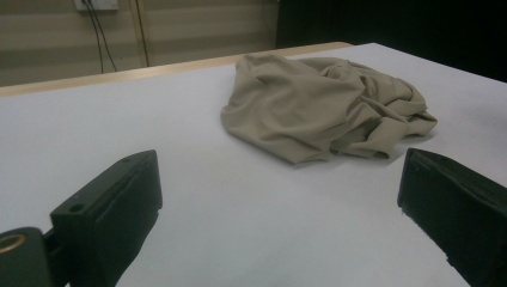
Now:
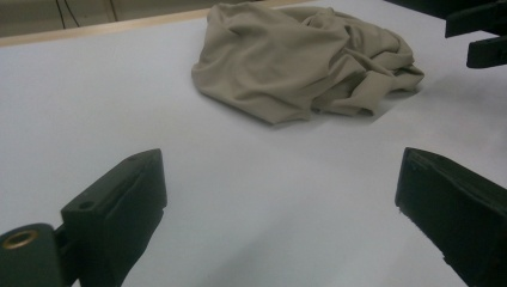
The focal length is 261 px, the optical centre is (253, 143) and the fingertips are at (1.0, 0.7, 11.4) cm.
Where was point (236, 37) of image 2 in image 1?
[262, 85]
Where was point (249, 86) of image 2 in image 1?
[273, 129]
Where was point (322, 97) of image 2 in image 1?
[340, 140]
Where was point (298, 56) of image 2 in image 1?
[318, 103]
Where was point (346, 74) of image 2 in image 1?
[362, 120]
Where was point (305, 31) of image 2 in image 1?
[324, 82]
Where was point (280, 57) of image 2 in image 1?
[302, 104]
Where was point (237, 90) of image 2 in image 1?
[262, 131]
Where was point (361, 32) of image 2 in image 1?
[376, 82]
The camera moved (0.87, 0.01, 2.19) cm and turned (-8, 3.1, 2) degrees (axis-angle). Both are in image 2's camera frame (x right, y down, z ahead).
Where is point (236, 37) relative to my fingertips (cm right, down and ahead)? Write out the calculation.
Same point in image 1: (262, 85)
Lens distortion: small
Without the rotation = (262, 85) rotated by (8, -3.1, -2) degrees = (245, 45)
Shift in x = 245 - 236 = 9 px, too small to triangulate
Estimated depth: about 25.8 cm
Right of the camera = (x - centre x) * depth / focal length = (236 - 253) * 25.8 / 261 = -1.7 cm
Down from the camera = (y - centre y) * depth / focal length = (37 - 143) * 25.8 / 261 = -10.5 cm
Offset = (right, down, depth) - fingertips = (-1.7, -10.5, 25.8) - (1.0, 0.7, 11.4) = (-2.7, -11.2, 14.4) cm
If I closed now, would that point be between the fingertips? no
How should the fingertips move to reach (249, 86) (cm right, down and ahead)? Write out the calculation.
Same point in image 1: (273, 129)
Lens distortion: small
Without the rotation = (273, 129) rotated by (8, -3.1, -2) degrees = (258, 92)
Shift in x = 258 - 249 = 9 px, too small to triangulate
Estimated depth: about 23.0 cm
Right of the camera = (x - centre x) * depth / focal length = (249 - 253) * 23.0 / 261 = -0.4 cm
Down from the camera = (y - centre y) * depth / focal length = (86 - 143) * 23.0 / 261 = -5.0 cm
Offset = (right, down, depth) - fingertips = (-0.4, -5.0, 23.0) - (1.0, 0.7, 11.4) = (-1.4, -5.7, 11.6) cm
If I closed now, would that point be between the fingertips? no
